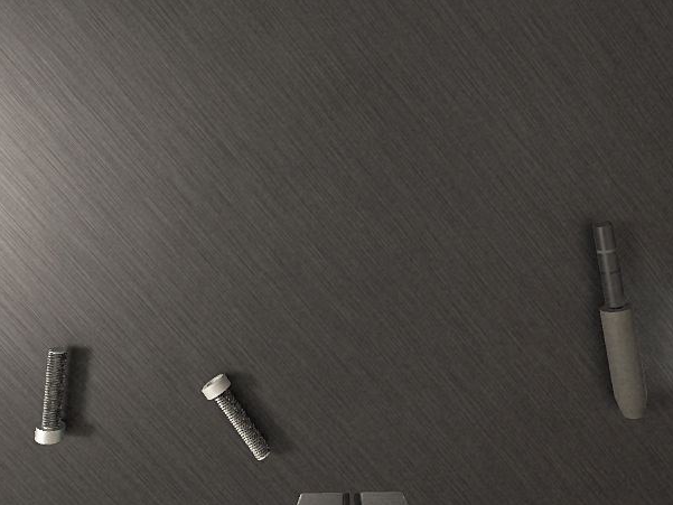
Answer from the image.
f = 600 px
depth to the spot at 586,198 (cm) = 20.7
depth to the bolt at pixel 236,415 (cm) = 20.7
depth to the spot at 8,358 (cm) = 21.0
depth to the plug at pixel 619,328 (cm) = 20.3
